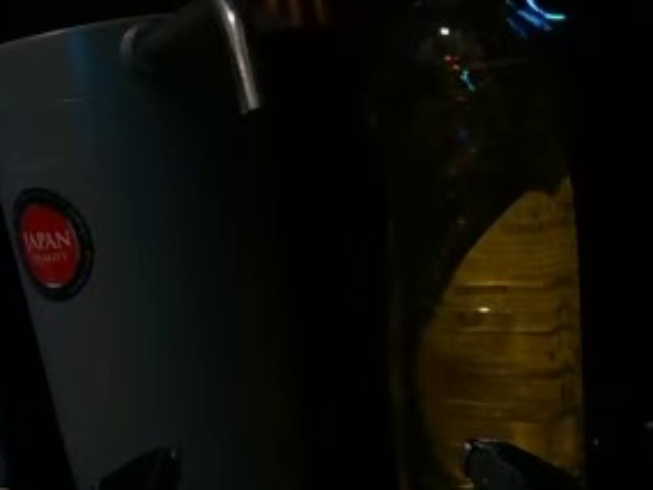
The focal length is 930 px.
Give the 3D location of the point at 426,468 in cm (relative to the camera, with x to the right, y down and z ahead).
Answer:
(4.6, 10.3, 42.5)

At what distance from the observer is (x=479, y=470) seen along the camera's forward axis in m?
0.107

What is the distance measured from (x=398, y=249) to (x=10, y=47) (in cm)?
18.4

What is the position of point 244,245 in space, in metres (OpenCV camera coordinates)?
(-0.035, 0.000, 0.400)

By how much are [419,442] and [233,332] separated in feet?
0.337

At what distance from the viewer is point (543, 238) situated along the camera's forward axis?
0.386m

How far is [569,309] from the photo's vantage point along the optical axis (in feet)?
1.262

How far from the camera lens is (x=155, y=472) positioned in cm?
9.6

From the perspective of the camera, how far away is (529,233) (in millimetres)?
388

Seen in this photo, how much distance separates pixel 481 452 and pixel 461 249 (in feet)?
0.986

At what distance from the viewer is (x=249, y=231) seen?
0.402m

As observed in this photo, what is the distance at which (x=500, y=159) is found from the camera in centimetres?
38.5

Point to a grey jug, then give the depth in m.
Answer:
(123, 258), 0.380 m

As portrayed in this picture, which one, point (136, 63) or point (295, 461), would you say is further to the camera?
point (295, 461)

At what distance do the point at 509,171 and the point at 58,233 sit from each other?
0.187 metres

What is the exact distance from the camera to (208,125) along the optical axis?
1.262 ft
